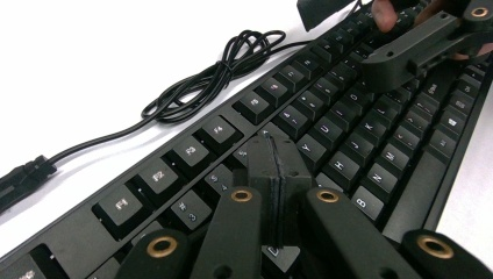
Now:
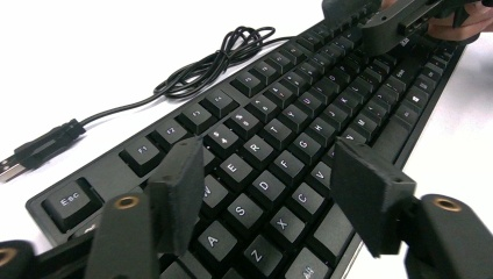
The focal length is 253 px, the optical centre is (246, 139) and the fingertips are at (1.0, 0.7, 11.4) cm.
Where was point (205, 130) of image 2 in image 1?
[199, 173]
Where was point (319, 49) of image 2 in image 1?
[337, 60]
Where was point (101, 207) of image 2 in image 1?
out of view
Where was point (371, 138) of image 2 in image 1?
[402, 177]
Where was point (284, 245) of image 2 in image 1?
out of view
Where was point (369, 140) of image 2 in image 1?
[400, 179]
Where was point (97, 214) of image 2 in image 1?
out of view
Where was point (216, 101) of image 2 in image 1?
[215, 133]
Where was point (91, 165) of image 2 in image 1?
[55, 226]
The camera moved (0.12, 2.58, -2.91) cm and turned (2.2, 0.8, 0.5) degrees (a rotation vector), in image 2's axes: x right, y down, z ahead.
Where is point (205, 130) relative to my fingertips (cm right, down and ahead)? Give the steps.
Match in image 1: (199, 173)
Lens distortion: small
Without the rotation = (199, 173) rotated by (-2.2, -0.8, -0.5) degrees = (195, 183)
Parallax in y = 183 - 130 = 53 px
Pixels from centre = 183 - 139 = 44 px
Depth = (focal length · move down - pixels from centre · move ahead) / parallax = (253 · 2.58 - 44 · (-2.91)) / 53 = (652.74 - (-128.04)) / 53 = 780.78 / 53 = 14.7 cm
Right of the camera = (x - centre x) · depth / focal length = (205 - 246) · 14.7 / 253 = -2.4 cm
Down from the camera = (y - centre y) · depth / focal length = (130 - 139) · 14.7 / 253 = -0.5 cm
Offset = (right, down, depth) - fingertips = (-2.4, -0.5, 14.7) - (1.0, 0.7, 11.4) = (-3.4, -1.2, 3.3) cm
If I closed now, would that point be between the fingertips? no
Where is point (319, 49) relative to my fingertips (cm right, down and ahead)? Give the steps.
Match in image 1: (337, 60)
Lens distortion: small
Without the rotation = (337, 60) rotated by (-2.2, -0.8, -0.5) degrees = (331, 70)
Parallax in y = 70 - 49 = 21 px
Pixels from centre = 70 - 139 = -69 px
Depth = (focal length · move down - pixels from centre · move ahead) / parallax = (253 · 2.58 - (-69) · (-2.91)) / 21 = (652.74 - 200.79) / 21 = 451.95 / 21 = 21.5 cm
Right of the camera = (x - centre x) · depth / focal length = (319 - 246) · 21.5 / 253 = 6.2 cm
Down from the camera = (y - centre y) · depth / focal length = (49 - 139) · 21.5 / 253 = -7.6 cm
Offset = (right, down, depth) - fingertips = (6.2, -7.6, 21.5) - (1.0, 0.7, 11.4) = (5.2, -8.3, 10.1) cm
If I closed now, would that point be between the fingertips? no
